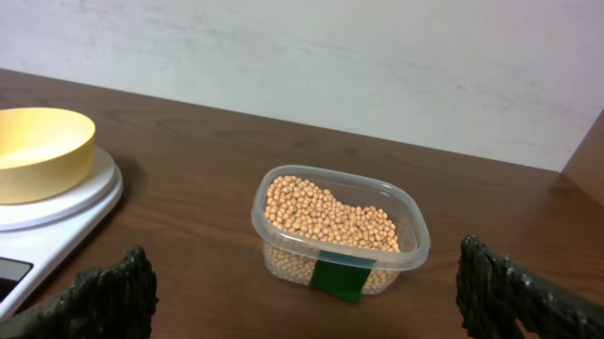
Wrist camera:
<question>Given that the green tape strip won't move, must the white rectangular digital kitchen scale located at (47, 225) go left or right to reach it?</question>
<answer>right</answer>
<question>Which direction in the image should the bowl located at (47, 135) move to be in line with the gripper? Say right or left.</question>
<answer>right</answer>
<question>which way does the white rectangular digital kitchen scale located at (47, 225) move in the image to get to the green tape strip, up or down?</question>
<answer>down</answer>
